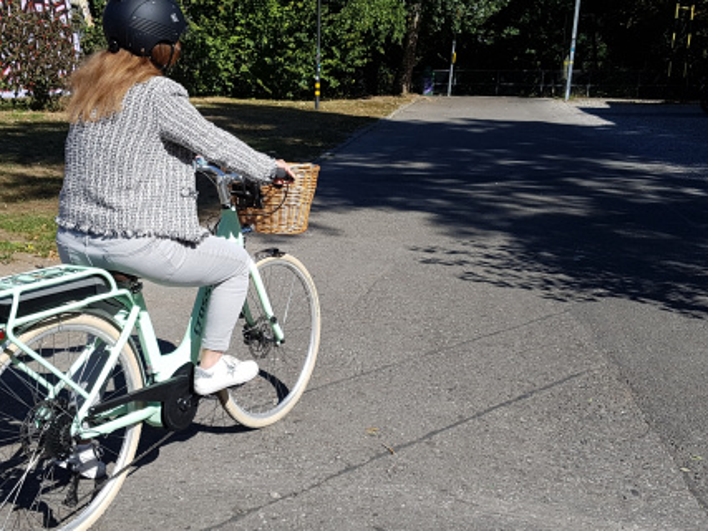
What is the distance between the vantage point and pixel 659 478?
409 centimetres

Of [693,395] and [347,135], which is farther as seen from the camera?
[347,135]

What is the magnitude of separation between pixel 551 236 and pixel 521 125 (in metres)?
16.7

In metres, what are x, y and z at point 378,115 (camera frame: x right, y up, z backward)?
(0.74, 4.54, -28.65)

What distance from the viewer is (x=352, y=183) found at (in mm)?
12985

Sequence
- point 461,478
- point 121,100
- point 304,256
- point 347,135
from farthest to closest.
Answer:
point 347,135
point 304,256
point 461,478
point 121,100

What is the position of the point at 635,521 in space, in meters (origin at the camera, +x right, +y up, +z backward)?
(1.07, -0.98, -3.70)

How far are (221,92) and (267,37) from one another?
2.98 m

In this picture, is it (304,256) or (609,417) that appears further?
(304,256)

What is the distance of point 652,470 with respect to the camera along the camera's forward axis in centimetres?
417

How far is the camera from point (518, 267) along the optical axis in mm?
8114

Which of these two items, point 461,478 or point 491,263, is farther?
point 491,263

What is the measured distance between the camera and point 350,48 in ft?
117

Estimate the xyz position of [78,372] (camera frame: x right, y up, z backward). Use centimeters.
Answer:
(-96, -37, -322)

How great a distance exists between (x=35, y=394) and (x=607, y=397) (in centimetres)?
307

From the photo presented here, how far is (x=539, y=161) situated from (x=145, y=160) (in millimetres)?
13578

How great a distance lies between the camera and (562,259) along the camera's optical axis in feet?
27.7

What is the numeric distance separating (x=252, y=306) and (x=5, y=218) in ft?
19.3

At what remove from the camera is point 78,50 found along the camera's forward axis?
22718 mm

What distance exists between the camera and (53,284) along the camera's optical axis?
302cm

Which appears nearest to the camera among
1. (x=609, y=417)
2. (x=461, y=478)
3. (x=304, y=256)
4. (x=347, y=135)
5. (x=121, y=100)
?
(x=121, y=100)

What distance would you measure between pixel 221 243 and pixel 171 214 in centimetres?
34

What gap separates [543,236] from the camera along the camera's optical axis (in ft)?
31.1
